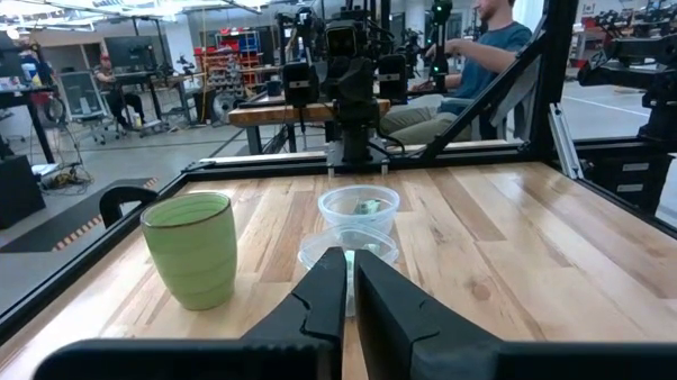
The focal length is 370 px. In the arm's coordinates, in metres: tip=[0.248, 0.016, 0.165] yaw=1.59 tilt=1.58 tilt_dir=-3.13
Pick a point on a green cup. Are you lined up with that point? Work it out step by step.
Green cup: pixel (188, 226)
Spot straight below the gripper: below the picture
Error right in the picture: about -0.134 m
Error up in the picture: about 0.205 m
Picture right, in the arm's axes = (cos(yaw), sin(yaw)) = (cos(1.59), sin(1.59)) = (-0.019, 1.000)
Picture up, in the arm's axes = (-sin(yaw), cos(yaw)) = (-1.000, -0.019)
Move = error right * picture right + error up * picture up = -0.134 * (-0.019, 1.000) + 0.205 * (-1.000, -0.019) = (-0.202, -0.138) m
Target = tip + move = (0.248, 0.016) + (-0.202, -0.138) = (0.046, -0.122) m
Length of the move = sqrt((-0.202)^2 + (-0.138)^2) = 0.245 m
Lined up (within 0.02 m)? 0.245 >= 0.02, so no
